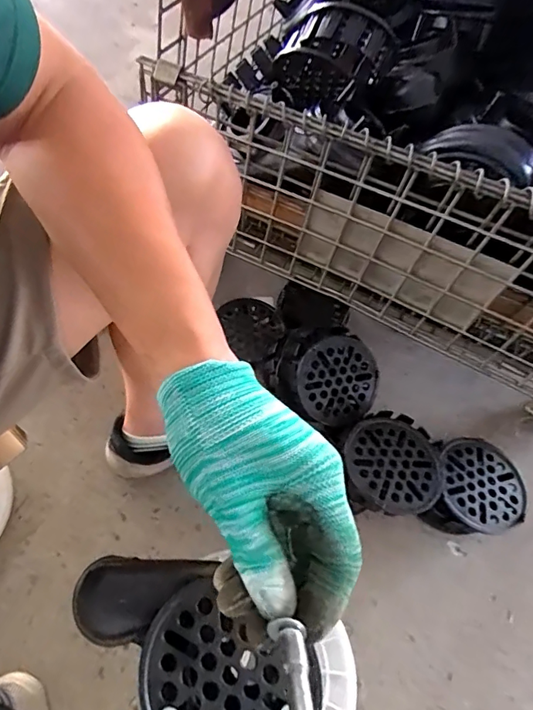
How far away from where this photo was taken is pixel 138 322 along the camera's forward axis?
273mm

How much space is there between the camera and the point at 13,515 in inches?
25.32

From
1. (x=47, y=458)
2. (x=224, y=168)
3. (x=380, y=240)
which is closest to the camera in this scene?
(x=224, y=168)

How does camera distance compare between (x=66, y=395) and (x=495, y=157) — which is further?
(x=66, y=395)

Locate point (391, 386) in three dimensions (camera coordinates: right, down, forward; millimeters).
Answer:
(209, 54, 888)

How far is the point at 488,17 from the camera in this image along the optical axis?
63.4 centimetres

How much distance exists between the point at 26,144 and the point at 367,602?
704 mm

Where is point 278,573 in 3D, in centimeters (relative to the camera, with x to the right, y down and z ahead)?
(0.1, 10.6, 23.1)

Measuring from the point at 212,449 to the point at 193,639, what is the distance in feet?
0.729

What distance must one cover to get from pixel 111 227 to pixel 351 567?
229 mm

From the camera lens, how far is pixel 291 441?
235 millimetres

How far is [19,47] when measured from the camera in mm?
242

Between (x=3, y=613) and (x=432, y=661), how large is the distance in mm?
579

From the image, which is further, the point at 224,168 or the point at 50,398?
the point at 50,398

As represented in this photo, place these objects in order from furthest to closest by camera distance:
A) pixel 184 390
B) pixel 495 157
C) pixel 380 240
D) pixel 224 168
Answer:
pixel 380 240 → pixel 495 157 → pixel 224 168 → pixel 184 390

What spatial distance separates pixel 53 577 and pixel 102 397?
280 mm

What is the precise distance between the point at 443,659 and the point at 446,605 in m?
0.065

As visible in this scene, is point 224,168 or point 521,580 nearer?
point 224,168

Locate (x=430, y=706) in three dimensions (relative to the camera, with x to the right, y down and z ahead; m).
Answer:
(0.191, 0.440, 0.634)

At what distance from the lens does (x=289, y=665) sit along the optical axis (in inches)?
8.45

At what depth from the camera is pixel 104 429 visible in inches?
28.50

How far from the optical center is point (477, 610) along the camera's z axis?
0.701 metres

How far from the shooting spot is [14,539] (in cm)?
62.8
